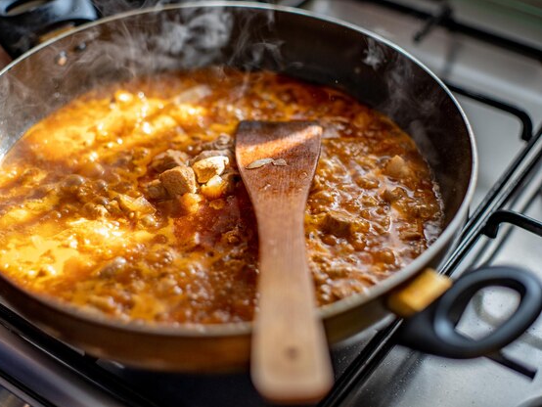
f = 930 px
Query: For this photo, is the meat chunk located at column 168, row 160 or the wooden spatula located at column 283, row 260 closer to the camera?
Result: The wooden spatula
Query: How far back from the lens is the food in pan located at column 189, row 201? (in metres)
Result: 0.581 metres
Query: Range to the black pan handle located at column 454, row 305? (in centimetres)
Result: 51.1 centimetres
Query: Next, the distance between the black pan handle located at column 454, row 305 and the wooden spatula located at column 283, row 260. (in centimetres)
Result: 10.4 centimetres
